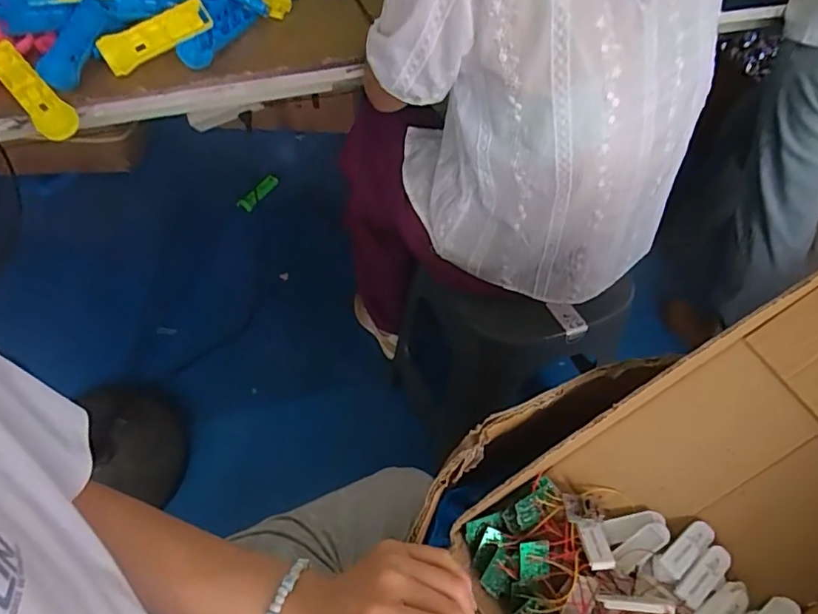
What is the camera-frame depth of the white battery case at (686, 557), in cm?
48.5
